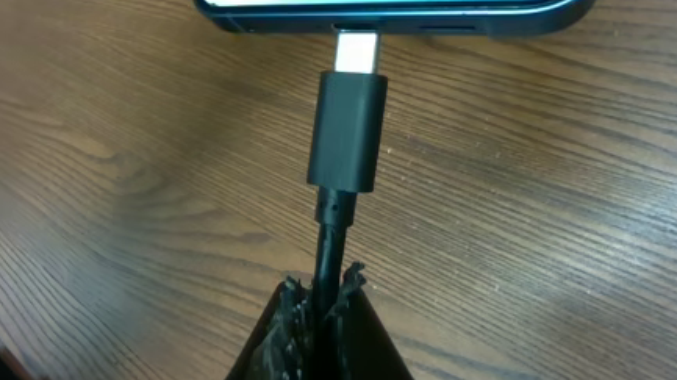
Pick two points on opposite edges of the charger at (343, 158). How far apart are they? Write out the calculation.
True size: about 4.9 cm
Edges: (321, 316), (361, 33)
Apparent size = sqrt((361 - 321)^2 + (316 - 33)^2) = 286 px
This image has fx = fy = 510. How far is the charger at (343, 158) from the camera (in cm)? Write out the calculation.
Depth = focal length * true size / apparent size = 510 * 4.9 / 286 = 8.7 cm
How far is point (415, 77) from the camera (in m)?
0.316
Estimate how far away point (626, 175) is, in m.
0.245
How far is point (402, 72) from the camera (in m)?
0.321
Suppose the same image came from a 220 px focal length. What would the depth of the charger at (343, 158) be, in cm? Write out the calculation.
Depth = focal length * true size / apparent size = 220 * 4.9 / 286 = 3.8 cm
